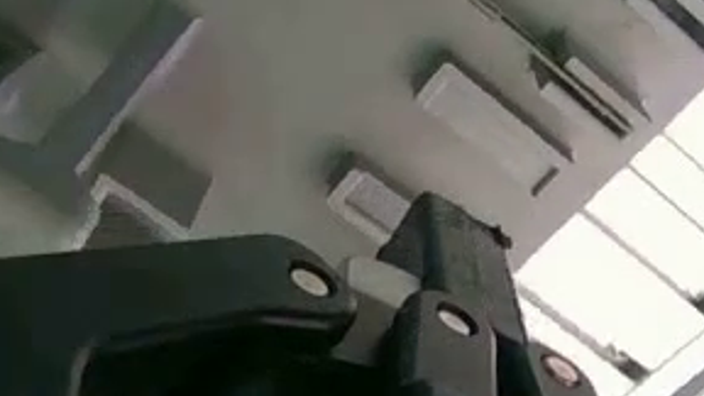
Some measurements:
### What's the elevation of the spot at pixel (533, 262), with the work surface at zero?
About 0.0 cm.

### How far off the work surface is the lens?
About 31.9 cm.

